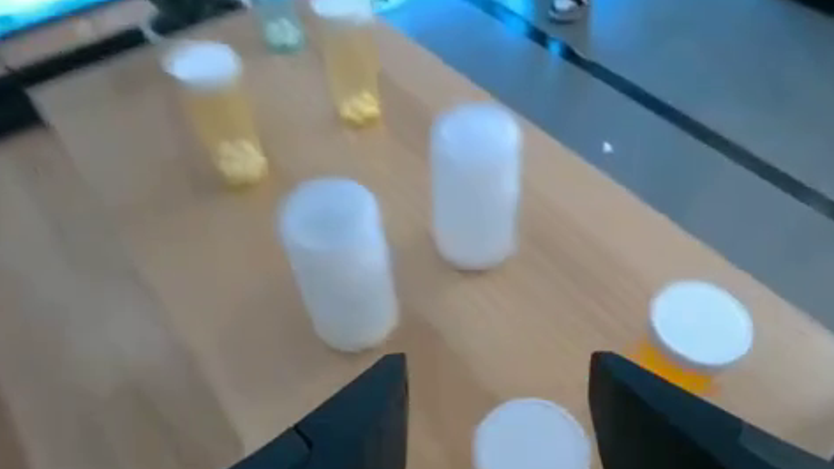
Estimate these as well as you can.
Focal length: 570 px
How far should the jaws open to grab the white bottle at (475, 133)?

0.032 meters

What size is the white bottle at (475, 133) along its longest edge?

0.065 meters

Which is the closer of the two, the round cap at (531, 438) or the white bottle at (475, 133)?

the round cap

